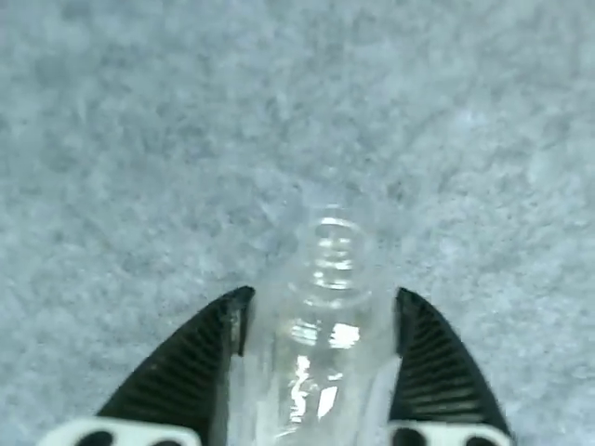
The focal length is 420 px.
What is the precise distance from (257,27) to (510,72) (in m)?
0.061

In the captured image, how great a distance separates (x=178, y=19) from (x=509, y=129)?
0.086 m

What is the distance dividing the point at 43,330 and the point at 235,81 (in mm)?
119

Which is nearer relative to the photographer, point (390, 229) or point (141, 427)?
point (141, 427)

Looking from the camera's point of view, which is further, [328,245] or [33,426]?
[33,426]

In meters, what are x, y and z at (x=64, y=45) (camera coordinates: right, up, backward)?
(-0.061, 0.045, -0.106)

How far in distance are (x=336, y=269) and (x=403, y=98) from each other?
5.1 cm

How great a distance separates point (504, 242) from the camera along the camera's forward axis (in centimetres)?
12.2

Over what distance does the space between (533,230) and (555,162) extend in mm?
20

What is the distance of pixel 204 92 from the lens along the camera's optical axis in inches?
4.26

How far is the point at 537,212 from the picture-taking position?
0.381 feet

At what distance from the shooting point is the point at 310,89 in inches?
4.15

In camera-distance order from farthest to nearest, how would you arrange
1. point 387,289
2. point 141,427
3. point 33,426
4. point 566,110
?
point 33,426
point 387,289
point 566,110
point 141,427

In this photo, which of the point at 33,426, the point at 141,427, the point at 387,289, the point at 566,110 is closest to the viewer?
the point at 141,427

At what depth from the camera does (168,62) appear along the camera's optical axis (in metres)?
0.105

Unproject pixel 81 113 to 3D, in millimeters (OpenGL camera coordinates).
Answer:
(-61, 30, -114)

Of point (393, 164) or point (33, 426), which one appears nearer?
point (393, 164)

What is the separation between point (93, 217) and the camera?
12.9 cm

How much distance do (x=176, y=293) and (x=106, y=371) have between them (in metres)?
0.053

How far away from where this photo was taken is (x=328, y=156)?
113 mm

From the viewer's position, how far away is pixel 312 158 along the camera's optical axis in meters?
0.114

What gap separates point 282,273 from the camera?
12.8 cm

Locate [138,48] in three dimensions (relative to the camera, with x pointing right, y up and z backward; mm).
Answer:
(-42, 43, -105)
